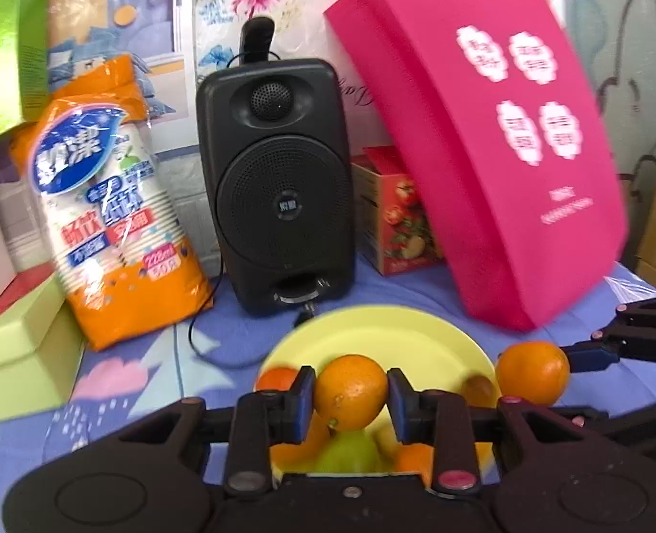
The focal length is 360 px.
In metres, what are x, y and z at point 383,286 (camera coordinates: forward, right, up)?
(0.370, 0.057, -0.021)

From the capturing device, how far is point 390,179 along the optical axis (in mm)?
337

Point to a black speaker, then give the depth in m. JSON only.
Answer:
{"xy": [277, 183], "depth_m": 0.288}

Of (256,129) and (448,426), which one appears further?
(256,129)

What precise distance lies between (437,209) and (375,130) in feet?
0.56

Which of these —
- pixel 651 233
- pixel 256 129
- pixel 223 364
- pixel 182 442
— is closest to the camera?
pixel 182 442

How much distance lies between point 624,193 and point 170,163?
3.546 ft

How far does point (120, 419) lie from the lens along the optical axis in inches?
9.51

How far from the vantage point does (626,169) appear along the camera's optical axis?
2.287ft

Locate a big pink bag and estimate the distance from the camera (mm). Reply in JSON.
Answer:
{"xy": [497, 150], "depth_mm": 280}

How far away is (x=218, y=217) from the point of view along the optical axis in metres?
0.29

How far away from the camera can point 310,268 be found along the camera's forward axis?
330 mm

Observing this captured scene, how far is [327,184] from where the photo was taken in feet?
0.99

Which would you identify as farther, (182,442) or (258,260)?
(258,260)

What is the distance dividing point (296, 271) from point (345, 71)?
0.25 m

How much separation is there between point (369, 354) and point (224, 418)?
214 mm

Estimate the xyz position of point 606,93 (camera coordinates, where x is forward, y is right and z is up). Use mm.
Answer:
(540, 598, 397)

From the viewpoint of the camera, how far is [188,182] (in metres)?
0.38

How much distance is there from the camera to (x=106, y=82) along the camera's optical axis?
0.905 ft

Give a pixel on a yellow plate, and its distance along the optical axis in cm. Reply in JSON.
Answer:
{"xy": [385, 332], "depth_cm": 30.9}

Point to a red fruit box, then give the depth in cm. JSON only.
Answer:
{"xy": [400, 216], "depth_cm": 35.7}
